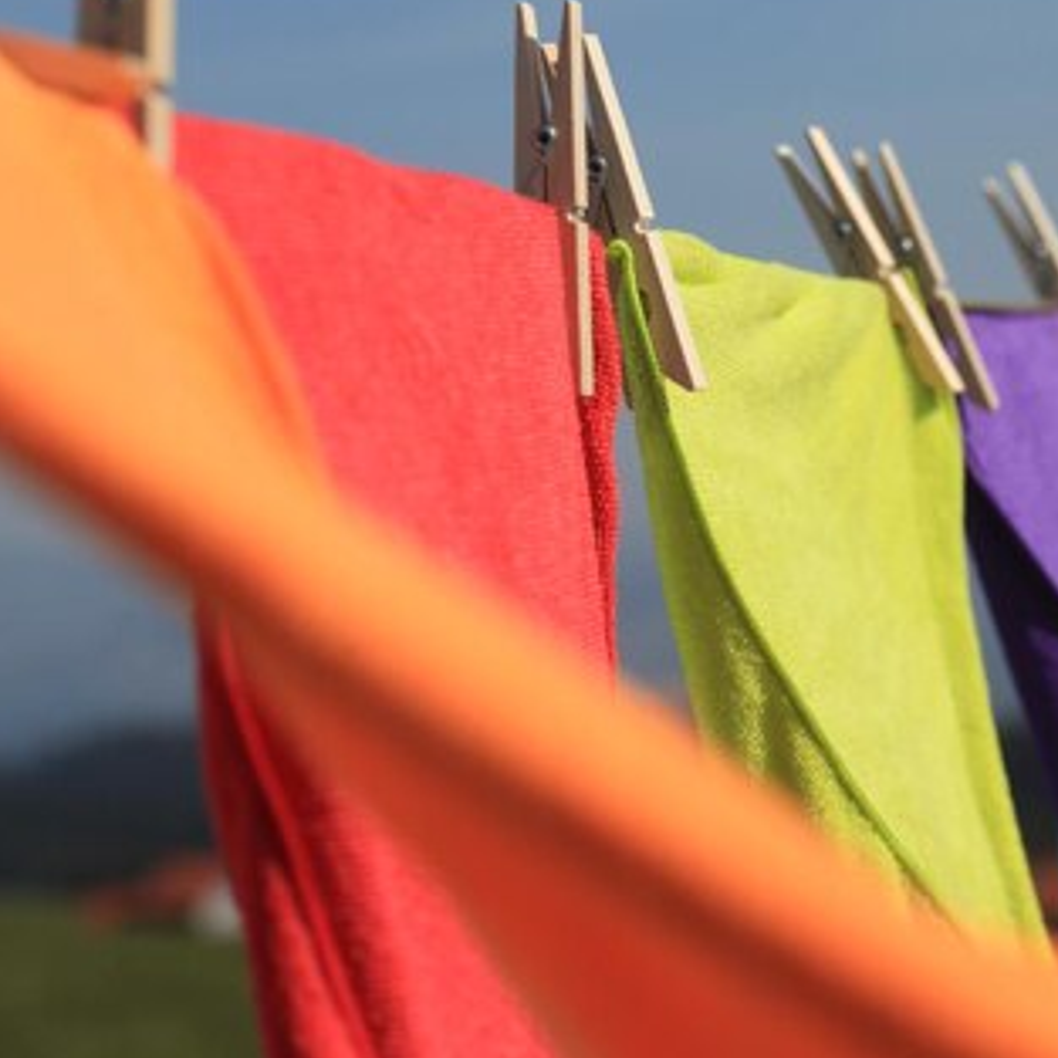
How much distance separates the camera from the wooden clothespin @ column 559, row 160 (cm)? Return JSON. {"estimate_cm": 102.6}
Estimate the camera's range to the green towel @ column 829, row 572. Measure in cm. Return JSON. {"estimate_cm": 107.7}
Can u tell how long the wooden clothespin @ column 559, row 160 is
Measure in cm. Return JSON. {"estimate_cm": 7.4}
